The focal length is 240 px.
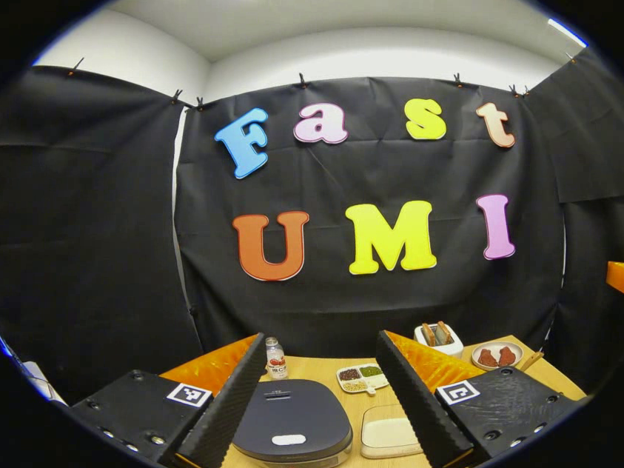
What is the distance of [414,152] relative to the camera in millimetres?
819

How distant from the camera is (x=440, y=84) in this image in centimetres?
82.3

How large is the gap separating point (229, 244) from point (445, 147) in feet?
3.299

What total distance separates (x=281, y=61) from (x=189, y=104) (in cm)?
77.4

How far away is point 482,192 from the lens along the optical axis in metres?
0.763

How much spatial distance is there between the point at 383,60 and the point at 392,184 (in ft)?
3.138

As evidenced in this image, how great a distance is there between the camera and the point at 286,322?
854 mm

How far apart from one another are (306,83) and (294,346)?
4.370 ft

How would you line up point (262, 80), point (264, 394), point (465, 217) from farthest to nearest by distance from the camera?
point (262, 80), point (465, 217), point (264, 394)

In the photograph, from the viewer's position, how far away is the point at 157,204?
844 mm

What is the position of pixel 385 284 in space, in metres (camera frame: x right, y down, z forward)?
(0.266, 0.212, 0.818)

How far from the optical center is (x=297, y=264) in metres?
0.903

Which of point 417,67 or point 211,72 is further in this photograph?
point 211,72

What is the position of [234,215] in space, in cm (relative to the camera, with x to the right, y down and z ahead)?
(-32.4, -8.8, 94.5)

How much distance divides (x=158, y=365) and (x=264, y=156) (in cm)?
113.4

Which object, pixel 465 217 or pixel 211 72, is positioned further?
pixel 211 72

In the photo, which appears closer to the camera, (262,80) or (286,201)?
(286,201)

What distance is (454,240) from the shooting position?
0.777m

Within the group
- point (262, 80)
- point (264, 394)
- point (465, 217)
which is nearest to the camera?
point (264, 394)

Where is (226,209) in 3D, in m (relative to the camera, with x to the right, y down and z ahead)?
(-0.360, -0.114, 0.950)

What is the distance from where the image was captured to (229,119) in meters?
0.958

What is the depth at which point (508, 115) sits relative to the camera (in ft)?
2.271

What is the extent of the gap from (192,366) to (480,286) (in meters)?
0.986
